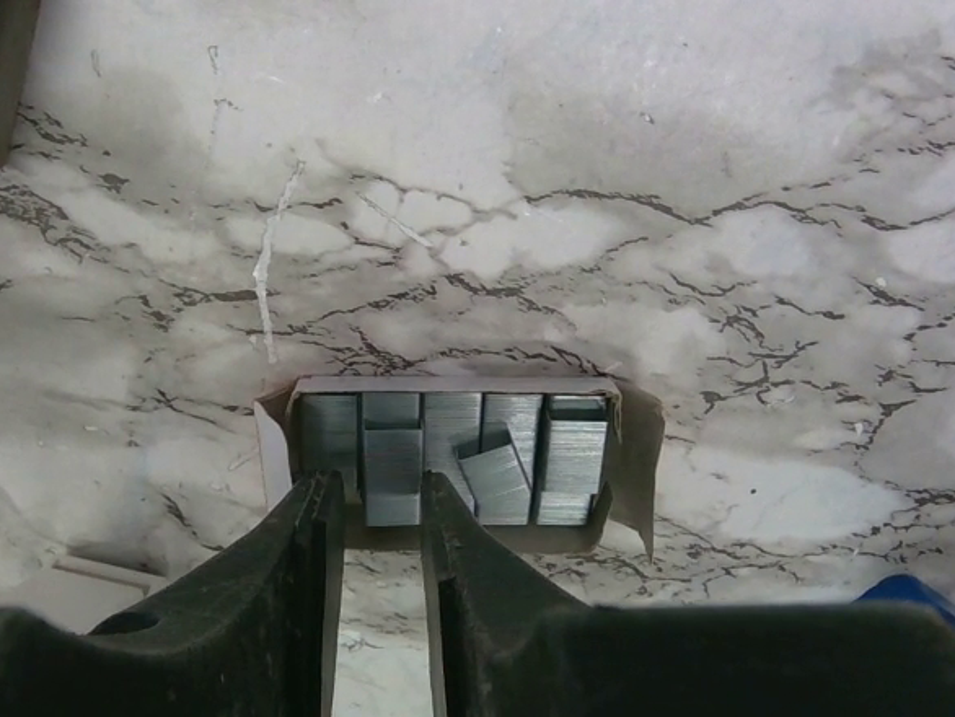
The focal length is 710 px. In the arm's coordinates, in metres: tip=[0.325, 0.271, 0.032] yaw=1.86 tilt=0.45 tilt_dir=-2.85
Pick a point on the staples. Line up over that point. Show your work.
Staples: at (509, 465)
Spot straight below the gripper: (381, 472)
Offset right in the picture ≈ 0.027 m
Offset up in the picture ≈ 0.001 m
Picture right, in the arm's axes = (cos(yaw), sin(yaw)) = (cos(1.86), sin(1.86)) = (-0.285, 0.958)
Picture up, in the arm's axes = (-sin(yaw), cos(yaw)) = (-0.958, -0.285)
Move = offset right × picture right + offset up × picture up = 0.027 × (-0.285, 0.958) + 0.001 × (-0.958, -0.285) = (-0.009, 0.026) m
Target = tip + move = (0.325, 0.271) + (-0.009, 0.026) = (0.316, 0.297) m
Length of the move = √((-0.009)² + 0.026²) = 0.028 m
Already lined up (within 0.02 m)? 0.028 ≥ 0.02, so no
